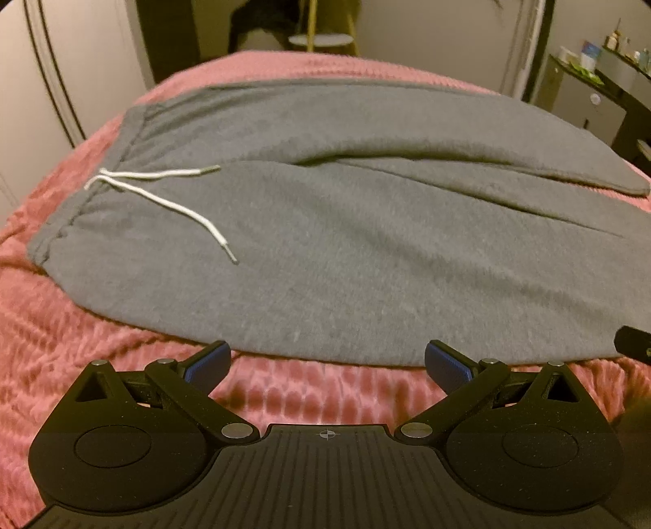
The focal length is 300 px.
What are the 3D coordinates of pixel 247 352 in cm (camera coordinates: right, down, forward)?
(-5.4, 5.6, 20.0)

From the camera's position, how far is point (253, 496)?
0.042 meters

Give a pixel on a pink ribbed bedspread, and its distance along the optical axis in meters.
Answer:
(81, 346), 0.199 meters

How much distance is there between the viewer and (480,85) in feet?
4.695

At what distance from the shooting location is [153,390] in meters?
0.078

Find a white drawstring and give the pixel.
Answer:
(162,201)

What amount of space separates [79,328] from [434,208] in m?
0.359

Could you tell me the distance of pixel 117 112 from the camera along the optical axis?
99.4cm

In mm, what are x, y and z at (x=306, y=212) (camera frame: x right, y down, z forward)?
(-18, -53, 272)

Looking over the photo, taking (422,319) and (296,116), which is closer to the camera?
(422,319)

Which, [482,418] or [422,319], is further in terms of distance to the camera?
[422,319]

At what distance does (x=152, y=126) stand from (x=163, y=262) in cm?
26.7

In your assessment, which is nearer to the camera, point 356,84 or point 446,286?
point 446,286

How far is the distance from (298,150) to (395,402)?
25.4cm

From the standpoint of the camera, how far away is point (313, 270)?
238 millimetres

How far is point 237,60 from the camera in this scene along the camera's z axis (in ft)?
1.956

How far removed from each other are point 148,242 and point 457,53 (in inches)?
75.11

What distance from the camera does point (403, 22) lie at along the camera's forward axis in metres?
1.317

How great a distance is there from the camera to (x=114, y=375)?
0.238 feet
